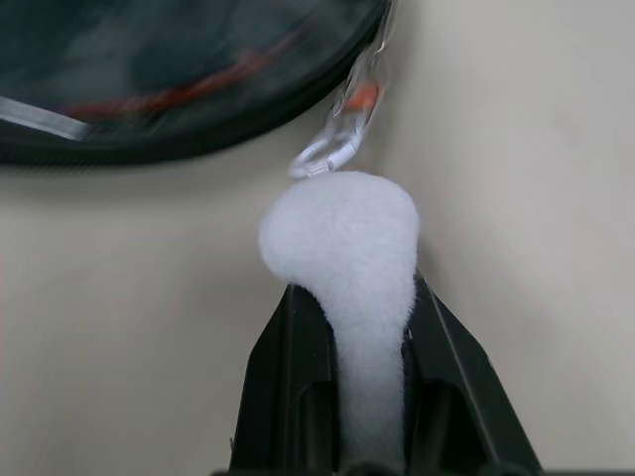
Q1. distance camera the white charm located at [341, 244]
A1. 7.0 cm

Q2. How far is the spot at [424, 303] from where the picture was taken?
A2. 6.9 cm

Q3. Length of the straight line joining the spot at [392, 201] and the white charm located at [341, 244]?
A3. 1.4 cm

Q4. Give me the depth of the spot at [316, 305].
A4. 6.9 cm

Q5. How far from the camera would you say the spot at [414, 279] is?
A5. 7.3 cm

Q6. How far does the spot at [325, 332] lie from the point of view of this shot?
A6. 6.4 cm

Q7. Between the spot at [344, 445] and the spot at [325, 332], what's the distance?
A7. 1.8 cm

